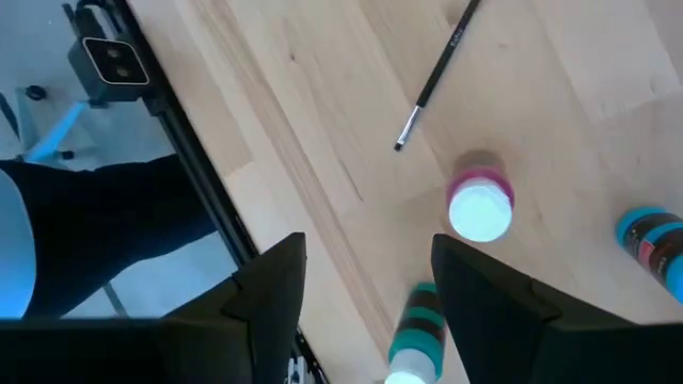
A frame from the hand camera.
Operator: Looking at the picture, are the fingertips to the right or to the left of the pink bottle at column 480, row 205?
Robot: Left.
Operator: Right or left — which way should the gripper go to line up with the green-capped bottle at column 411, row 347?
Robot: Right.
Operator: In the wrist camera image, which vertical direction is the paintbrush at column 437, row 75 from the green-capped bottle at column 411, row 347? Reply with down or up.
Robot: Up.
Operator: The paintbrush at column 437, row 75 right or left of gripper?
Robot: Right.
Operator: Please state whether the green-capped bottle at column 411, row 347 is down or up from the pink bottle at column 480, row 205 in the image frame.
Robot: Down.
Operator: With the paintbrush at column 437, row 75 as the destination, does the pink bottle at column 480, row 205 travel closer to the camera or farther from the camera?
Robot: Farther.
